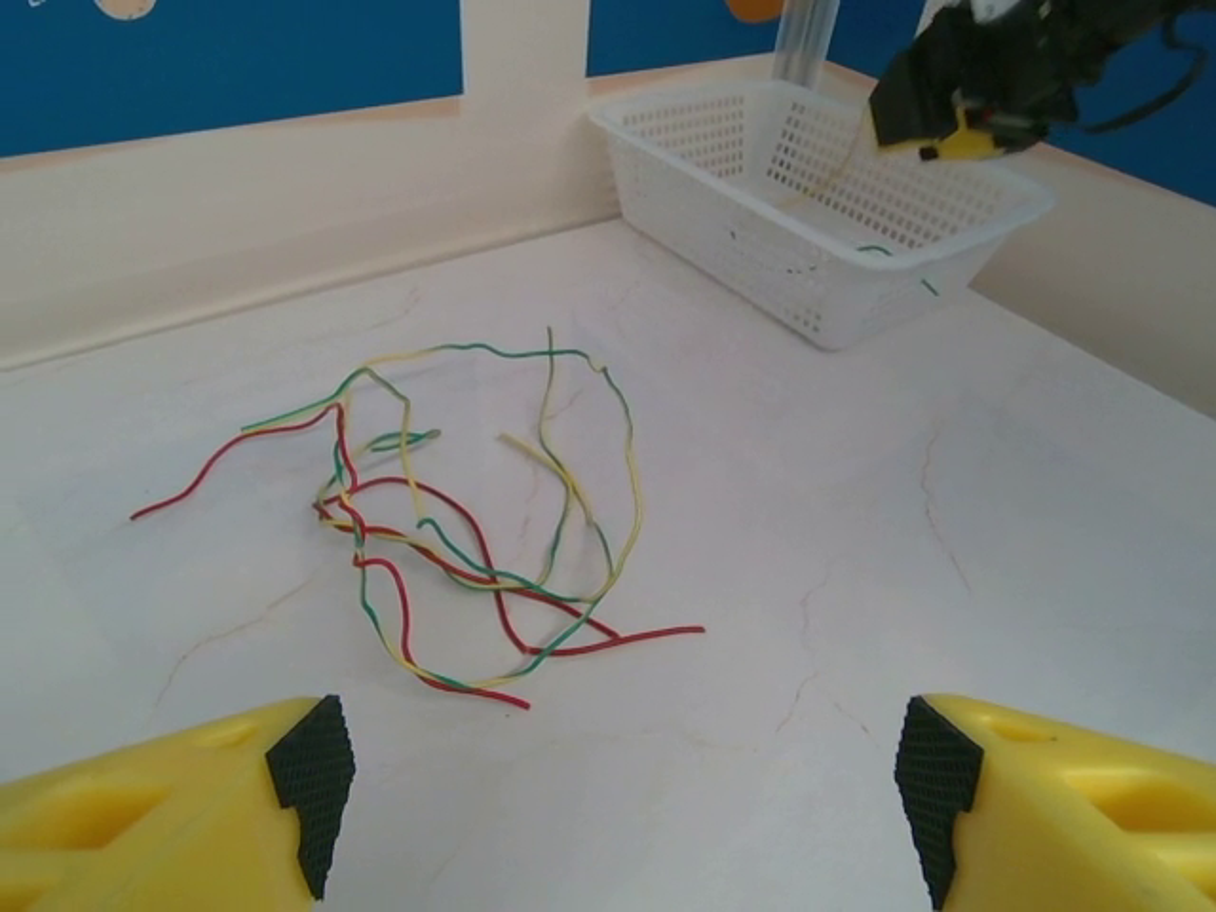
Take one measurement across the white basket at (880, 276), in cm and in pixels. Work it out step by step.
Physical span ≈ 33.6 cm
Edge pixels: (609, 136), (970, 280)
Apparent span = sqrt((970 - 609)^2 + (280 - 136)^2) = 389 px
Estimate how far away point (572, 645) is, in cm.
38.3
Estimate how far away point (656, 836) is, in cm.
31.6
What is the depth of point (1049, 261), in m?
0.680
